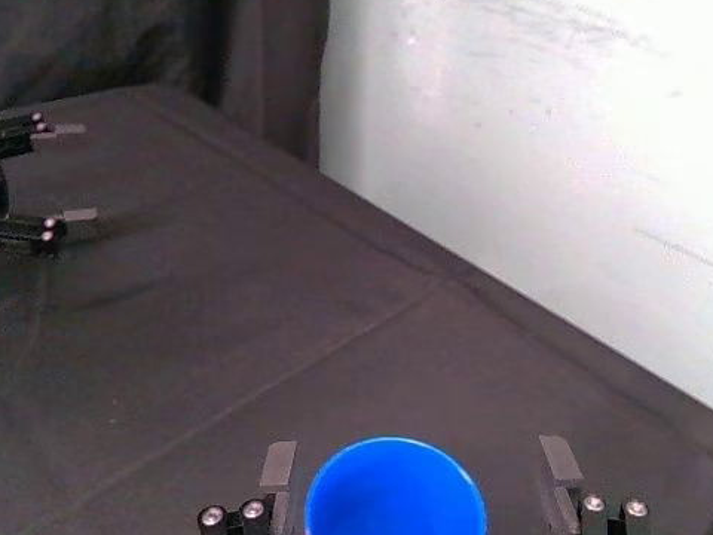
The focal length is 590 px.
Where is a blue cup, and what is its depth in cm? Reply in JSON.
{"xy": [395, 510], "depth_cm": 25.3}
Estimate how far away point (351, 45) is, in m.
0.921
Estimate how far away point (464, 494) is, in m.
0.229
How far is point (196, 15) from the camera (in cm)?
78.7
